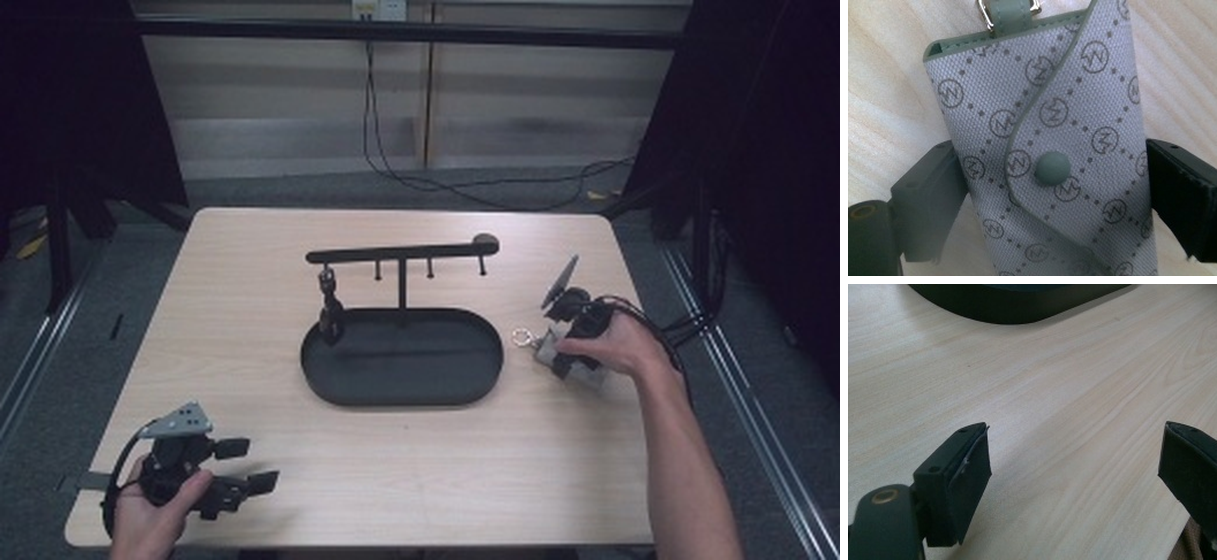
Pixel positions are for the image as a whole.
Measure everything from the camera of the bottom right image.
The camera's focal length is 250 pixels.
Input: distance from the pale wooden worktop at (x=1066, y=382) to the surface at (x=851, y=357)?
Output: 13.1 cm
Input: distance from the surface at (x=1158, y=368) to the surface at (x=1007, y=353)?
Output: 14.0 cm
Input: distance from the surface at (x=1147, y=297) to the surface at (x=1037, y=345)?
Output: 17.9 cm
